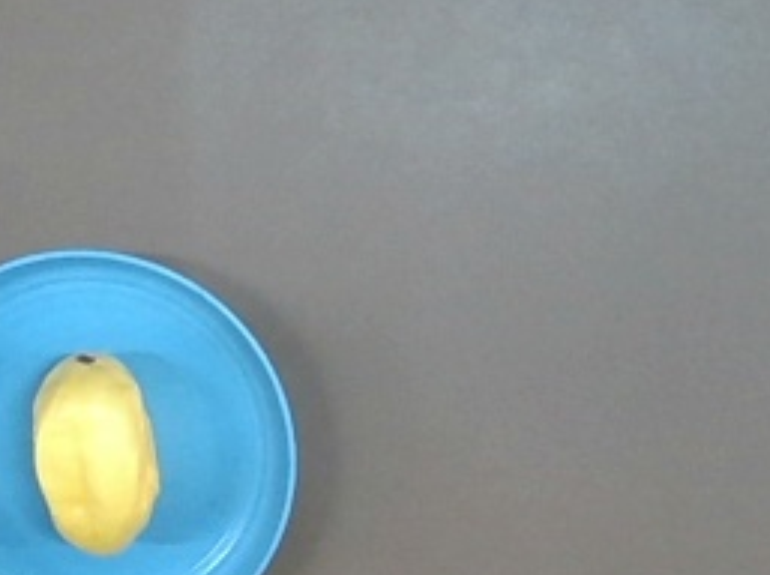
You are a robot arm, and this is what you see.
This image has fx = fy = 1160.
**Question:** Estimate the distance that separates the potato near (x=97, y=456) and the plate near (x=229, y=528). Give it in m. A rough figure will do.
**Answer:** 0.09 m.

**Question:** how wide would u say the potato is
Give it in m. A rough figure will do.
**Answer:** 0.05 m.

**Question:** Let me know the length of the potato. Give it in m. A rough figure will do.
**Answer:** 0.09 m.

